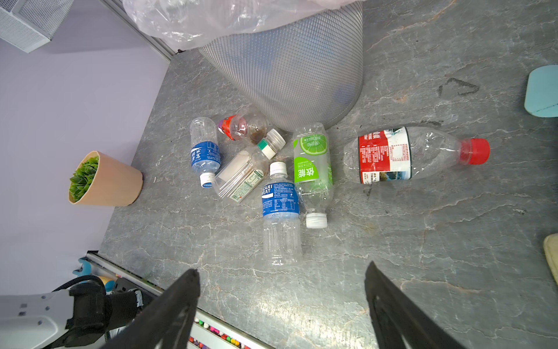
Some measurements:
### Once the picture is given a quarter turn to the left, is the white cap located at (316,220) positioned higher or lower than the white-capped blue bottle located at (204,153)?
higher

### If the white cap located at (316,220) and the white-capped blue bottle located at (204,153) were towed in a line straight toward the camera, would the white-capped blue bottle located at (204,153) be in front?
no

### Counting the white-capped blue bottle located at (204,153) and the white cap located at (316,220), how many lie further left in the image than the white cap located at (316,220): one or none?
one

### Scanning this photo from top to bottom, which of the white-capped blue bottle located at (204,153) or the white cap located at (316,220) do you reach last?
the white cap

